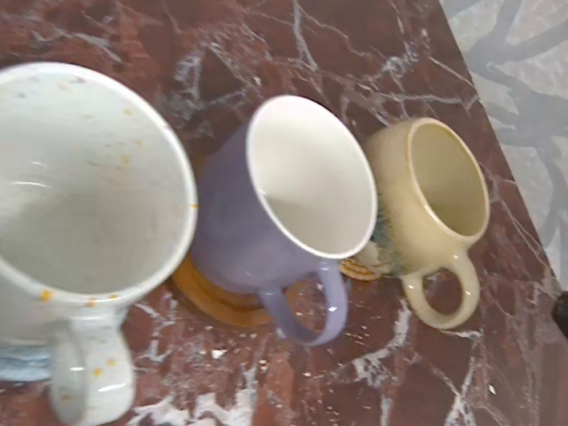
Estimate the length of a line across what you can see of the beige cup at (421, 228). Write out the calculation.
True span ~ 15.1 cm
Endpoints: (414, 311), (432, 119)
Span in the image = sqrt((432 - 414)**2 + (311 - 119)**2) = 193 px
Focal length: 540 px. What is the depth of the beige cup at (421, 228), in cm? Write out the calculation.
Distance = focal length * true span / span in the image = 540 * 15.1 / 193 = 42.2 cm
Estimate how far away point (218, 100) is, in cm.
39.2
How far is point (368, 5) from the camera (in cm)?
56.3
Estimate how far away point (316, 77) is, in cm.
47.0
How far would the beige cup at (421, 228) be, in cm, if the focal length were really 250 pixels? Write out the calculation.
Distance = focal length * true span / span in the image = 250 * 15.1 / 193 = 19.6 cm
